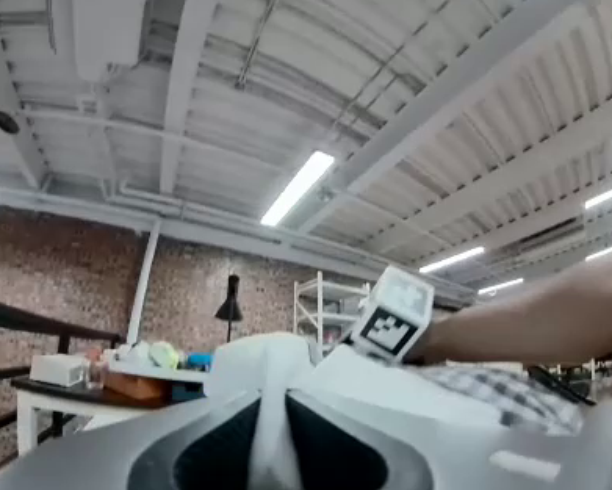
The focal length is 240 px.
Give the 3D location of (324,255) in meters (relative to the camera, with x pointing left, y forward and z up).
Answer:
(-0.325, 4.092, -0.184)

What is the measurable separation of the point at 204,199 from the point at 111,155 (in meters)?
1.352

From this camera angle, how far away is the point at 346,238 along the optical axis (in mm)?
4281

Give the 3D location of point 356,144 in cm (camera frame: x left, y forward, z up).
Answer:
(-54.2, 247.7, 106.1)

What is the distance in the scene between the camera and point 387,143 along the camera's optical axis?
7.121 ft

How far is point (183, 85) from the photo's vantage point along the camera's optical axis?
1.492m

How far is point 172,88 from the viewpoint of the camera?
1471 mm

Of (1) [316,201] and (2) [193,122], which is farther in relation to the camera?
(1) [316,201]

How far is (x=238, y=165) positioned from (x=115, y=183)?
4.943ft

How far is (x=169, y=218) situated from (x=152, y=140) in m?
1.121

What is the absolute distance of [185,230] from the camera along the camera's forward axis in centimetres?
294.7

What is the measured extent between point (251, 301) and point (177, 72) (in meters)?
2.673

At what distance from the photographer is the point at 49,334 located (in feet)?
2.127

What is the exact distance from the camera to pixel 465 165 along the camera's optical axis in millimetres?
2671

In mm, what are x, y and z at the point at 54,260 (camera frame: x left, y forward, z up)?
(2991, 1898, -90)

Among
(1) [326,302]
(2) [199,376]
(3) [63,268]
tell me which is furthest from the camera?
(1) [326,302]

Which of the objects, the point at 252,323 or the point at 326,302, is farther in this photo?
the point at 326,302

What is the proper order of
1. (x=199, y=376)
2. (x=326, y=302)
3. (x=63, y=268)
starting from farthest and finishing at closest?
(x=326, y=302) → (x=63, y=268) → (x=199, y=376)

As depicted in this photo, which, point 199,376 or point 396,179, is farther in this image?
point 396,179

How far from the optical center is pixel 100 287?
6.986 ft

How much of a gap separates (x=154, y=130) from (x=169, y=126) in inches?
5.56

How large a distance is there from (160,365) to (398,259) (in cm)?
496.9

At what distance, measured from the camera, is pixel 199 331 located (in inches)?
100.99
